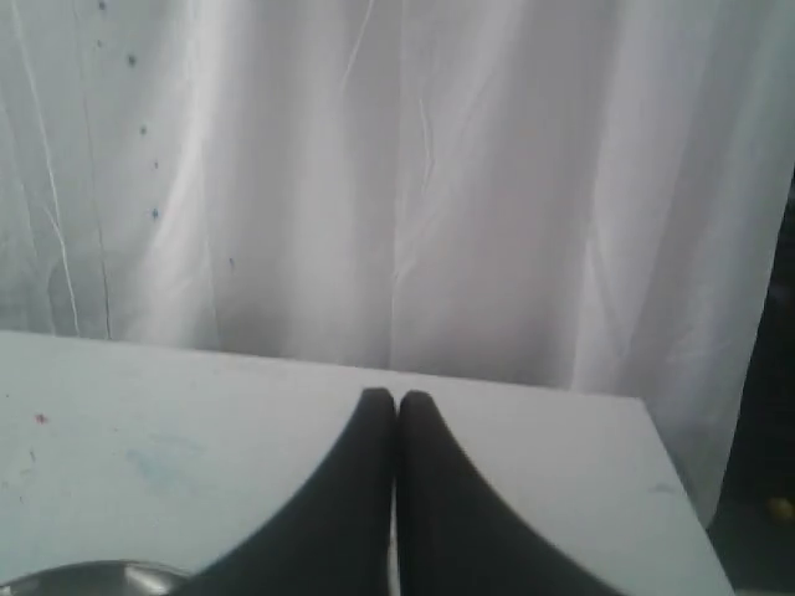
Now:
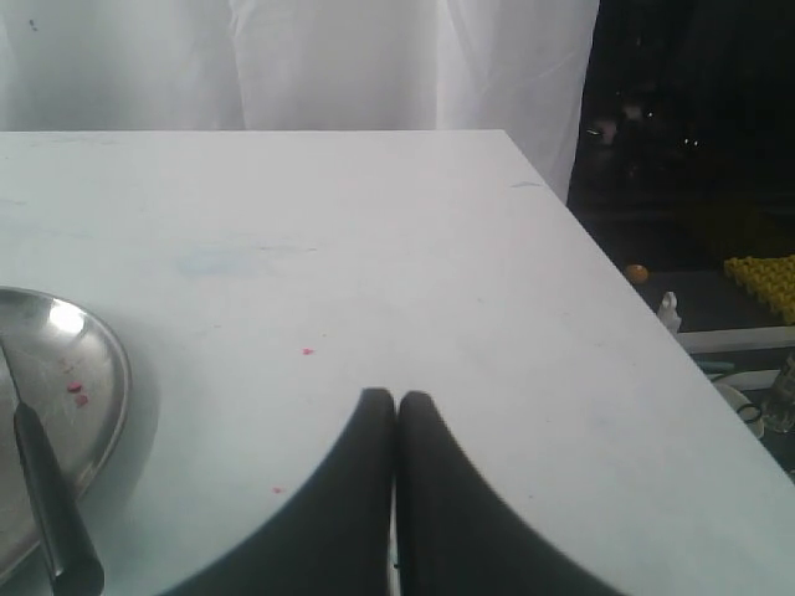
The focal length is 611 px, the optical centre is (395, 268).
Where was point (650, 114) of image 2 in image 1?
out of view
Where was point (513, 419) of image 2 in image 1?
out of view
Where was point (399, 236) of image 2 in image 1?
hidden
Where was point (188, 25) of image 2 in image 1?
[357, 275]
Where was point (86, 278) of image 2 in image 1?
hidden
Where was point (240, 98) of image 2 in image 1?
[390, 335]
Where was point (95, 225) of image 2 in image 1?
[252, 472]
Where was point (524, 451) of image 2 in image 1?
out of view
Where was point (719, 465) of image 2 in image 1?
out of view
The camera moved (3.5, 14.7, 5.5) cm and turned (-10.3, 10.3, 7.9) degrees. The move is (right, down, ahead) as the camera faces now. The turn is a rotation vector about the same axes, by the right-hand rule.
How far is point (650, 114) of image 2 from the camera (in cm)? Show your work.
In image 1: out of view, so can't triangulate
Depth by eye ≈ 183.4 cm
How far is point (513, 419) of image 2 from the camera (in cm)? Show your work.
In image 1: out of view, so can't triangulate
Depth by eye ≈ 34.0 cm
